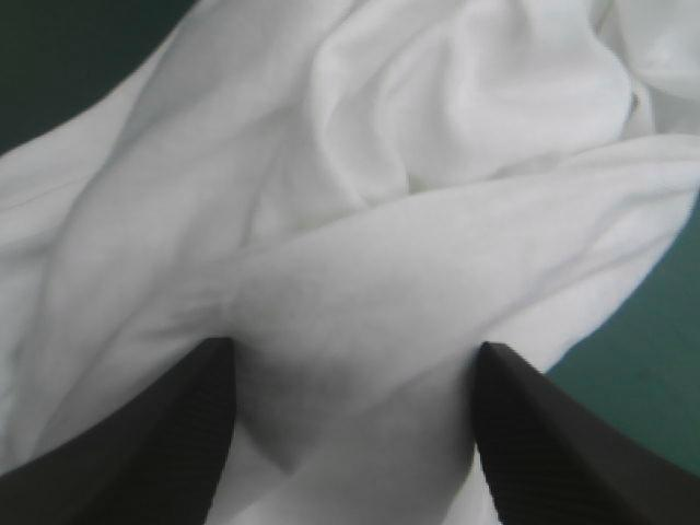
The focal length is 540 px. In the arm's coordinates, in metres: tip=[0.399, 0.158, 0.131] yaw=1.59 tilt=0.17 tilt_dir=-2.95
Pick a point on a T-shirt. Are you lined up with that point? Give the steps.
T-shirt: at (383, 164)
Going straight down, the gripper lands at: (354, 379)
Offset right in the image: about 0.005 m
Offset up in the image: about 0.048 m
Image right, in the arm's axes = (cos(yaw), sin(yaw)) = (cos(1.59), sin(1.59)) = (-0.019, 1.000)
Image up, in the arm's axes = (-sin(yaw), cos(yaw)) = (-1.000, -0.019)
Move = offset right * image right + offset up * image up = 0.005 * (-0.019, 1.000) + 0.048 * (-1.000, -0.019) = (-0.048, 0.004) m
Goal = tip + move = (0.399, 0.158) + (-0.048, 0.004) = (0.351, 0.162) m
Distance to move = sqrt((-0.048)^2 + 0.004^2) = 0.048 m
Lined up (within 0.02 m)? 0.048 >= 0.02, so no
